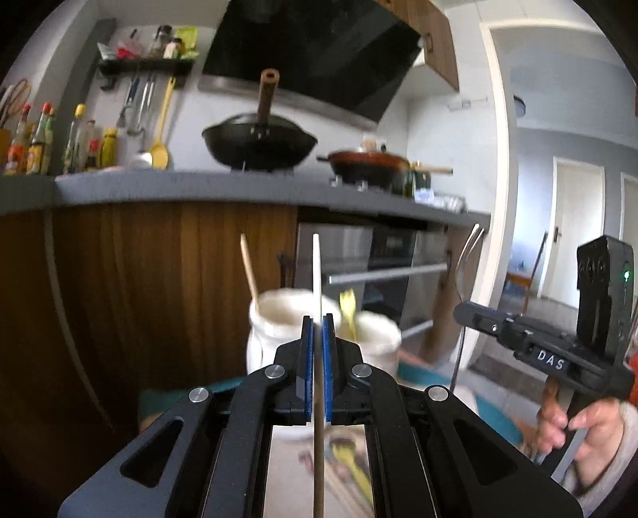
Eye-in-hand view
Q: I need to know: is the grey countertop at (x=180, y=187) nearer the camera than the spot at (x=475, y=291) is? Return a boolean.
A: True
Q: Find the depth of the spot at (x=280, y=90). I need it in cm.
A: The camera is 83 cm from the spot at (x=280, y=90).
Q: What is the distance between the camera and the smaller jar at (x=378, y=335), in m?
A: 0.28 m or so.
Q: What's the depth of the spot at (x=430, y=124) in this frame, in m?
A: Close to 1.21 m.
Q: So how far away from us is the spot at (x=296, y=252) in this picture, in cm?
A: Its depth is about 49 cm.
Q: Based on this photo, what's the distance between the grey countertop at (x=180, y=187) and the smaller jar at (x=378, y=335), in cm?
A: The distance is about 34 cm.
